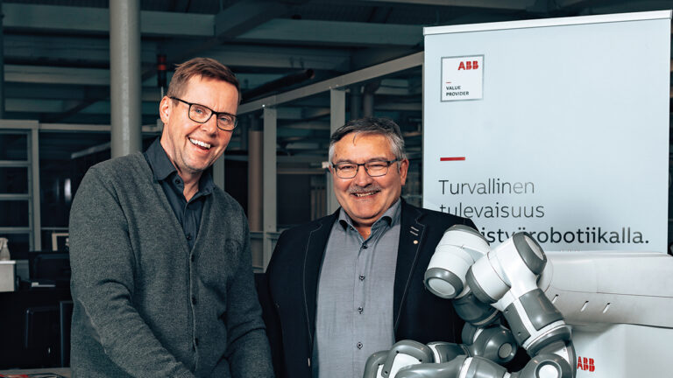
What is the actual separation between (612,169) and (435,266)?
114 cm

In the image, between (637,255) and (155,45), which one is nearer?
(637,255)

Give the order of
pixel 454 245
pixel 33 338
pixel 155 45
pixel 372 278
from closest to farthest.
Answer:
pixel 454 245
pixel 372 278
pixel 33 338
pixel 155 45

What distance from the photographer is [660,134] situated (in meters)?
2.20

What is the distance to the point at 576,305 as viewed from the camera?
4.82ft

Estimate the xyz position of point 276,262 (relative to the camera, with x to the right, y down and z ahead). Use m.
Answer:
(-0.19, 0.23, 2.04)

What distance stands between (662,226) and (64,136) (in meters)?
17.5

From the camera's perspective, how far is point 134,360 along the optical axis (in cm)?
137

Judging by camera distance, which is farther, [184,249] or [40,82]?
[40,82]

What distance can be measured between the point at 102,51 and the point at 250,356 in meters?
8.07

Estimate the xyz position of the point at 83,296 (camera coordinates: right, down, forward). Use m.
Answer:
(-0.55, 0.23, 1.42)

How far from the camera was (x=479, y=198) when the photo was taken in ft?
7.86

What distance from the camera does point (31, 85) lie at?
11.6m

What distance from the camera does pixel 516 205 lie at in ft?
7.73

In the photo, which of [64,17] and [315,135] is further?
[315,135]

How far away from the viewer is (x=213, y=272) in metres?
1.59

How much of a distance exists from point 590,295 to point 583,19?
120cm

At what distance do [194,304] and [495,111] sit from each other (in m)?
1.37

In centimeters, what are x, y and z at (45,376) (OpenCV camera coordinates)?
(-109, 70, 246)

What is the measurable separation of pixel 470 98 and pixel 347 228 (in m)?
0.76

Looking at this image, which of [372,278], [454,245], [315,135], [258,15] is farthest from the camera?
[315,135]

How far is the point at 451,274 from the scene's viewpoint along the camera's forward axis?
1389mm

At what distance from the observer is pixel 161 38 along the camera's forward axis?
8.59 m
